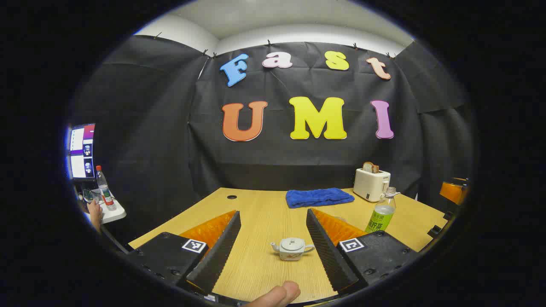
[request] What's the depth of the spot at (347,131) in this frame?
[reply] about 0.720 m
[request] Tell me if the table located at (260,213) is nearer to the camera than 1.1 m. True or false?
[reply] true
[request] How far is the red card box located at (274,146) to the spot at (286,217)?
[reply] not found
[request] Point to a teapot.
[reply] (292,248)
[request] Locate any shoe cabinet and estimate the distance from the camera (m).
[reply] no shoe cabinet in view
